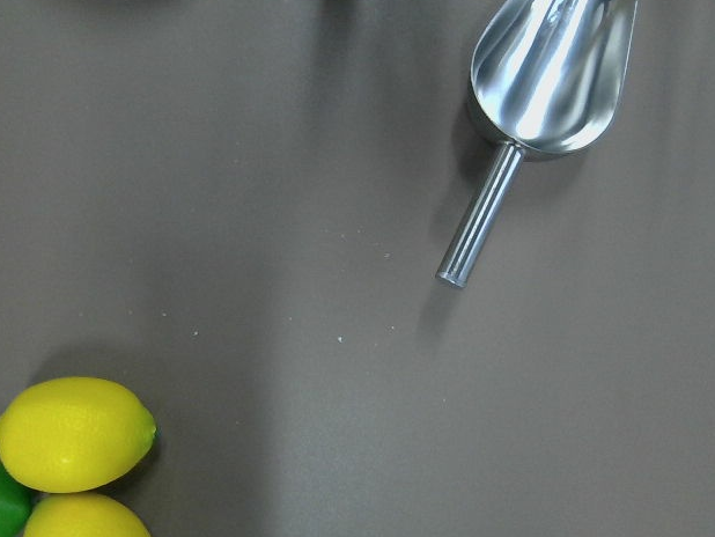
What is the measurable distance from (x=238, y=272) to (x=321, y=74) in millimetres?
146

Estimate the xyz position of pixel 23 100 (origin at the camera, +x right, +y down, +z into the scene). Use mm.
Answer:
(-223, -113, 356)

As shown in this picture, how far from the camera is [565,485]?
376 mm

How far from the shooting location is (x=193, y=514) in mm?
365

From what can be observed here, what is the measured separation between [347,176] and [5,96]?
23.5 cm

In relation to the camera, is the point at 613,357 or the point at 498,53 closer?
the point at 498,53

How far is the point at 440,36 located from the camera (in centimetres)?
36.9

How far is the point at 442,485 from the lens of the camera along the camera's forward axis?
0.372m

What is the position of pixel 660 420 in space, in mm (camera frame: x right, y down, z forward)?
(215, 108, 379)

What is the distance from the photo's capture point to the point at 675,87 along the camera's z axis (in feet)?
1.234

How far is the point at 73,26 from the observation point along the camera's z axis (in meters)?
0.358

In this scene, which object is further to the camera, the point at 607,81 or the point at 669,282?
the point at 669,282

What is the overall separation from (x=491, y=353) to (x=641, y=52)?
0.237m

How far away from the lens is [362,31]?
1.202 ft

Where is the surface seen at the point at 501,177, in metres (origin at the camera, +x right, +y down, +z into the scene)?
(0.087, -0.055, 0.322)

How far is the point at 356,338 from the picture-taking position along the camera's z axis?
0.368 meters

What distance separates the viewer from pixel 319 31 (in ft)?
1.197

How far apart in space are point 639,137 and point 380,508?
1.038 ft

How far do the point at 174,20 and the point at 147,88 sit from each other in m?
0.050

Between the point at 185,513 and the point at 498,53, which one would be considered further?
the point at 185,513

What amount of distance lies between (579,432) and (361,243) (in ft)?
0.664
